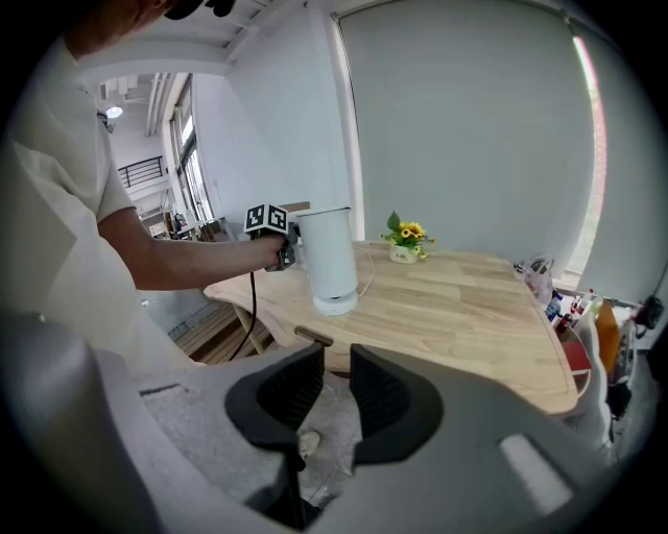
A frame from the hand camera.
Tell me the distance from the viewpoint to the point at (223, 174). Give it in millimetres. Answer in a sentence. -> Along the camera's viewing axis, the point at (223, 174) is 1542 mm out.
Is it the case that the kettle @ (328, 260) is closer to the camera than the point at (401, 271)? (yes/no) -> yes
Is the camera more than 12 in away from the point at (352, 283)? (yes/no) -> yes
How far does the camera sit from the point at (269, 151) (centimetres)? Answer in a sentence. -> The camera is separated from the point at (269, 151) by 109.9 cm.
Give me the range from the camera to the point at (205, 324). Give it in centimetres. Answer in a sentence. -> The point at (205, 324) is at a depth of 116.3 cm.
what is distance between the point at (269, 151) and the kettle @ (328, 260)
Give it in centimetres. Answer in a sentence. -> The real-world distance between the point at (269, 151) and the kettle @ (328, 260) is approximately 130.0 cm.
